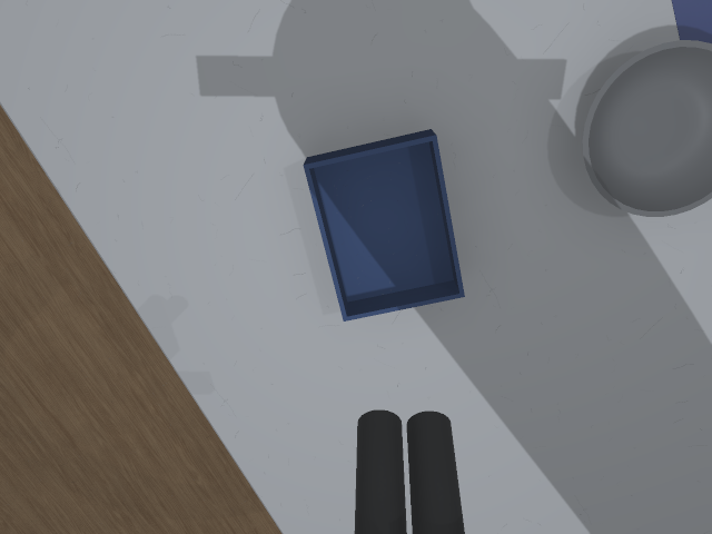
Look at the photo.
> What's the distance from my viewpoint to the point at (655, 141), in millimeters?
312 millimeters.
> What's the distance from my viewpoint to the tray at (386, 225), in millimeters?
330 millimeters.
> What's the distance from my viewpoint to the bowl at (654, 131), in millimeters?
310 millimeters.
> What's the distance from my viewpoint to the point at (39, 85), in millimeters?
307 millimeters.
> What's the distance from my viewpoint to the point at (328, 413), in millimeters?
377 millimeters.
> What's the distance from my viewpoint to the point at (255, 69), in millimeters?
304 millimeters.
